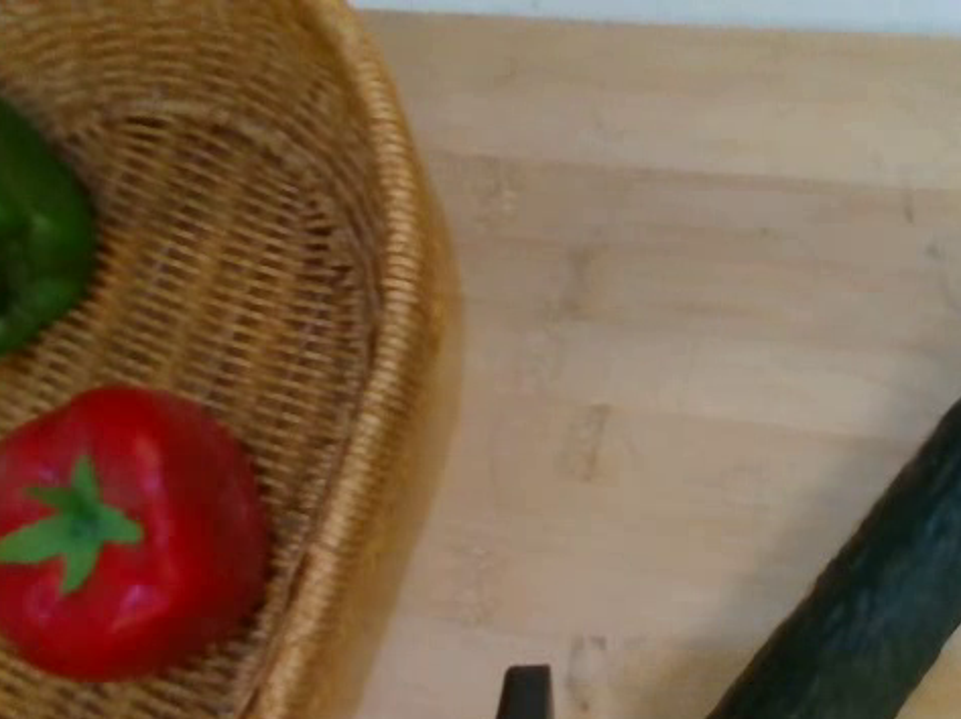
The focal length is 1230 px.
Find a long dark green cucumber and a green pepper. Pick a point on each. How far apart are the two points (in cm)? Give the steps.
Long dark green cucumber: at (955, 531), depth ~ 30.1 cm
Green pepper: at (5, 244), depth ~ 35.9 cm
Gap in the image plane ~ 27.1 cm
Depth gap = 35.9 - 30.1 = 5.8 cm
Straight-line distance = sqrt(gap in the image plane**2 + depth gap**2) = sqrt(27.1**2 + 5.8**2) = 27.7 cm
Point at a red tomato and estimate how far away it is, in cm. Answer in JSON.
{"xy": [118, 535], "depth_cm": 32.1}
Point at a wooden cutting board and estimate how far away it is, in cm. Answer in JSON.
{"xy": [754, 305], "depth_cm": 36.3}
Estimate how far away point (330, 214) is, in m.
0.39
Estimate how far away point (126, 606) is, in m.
0.32
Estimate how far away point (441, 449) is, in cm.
38.1
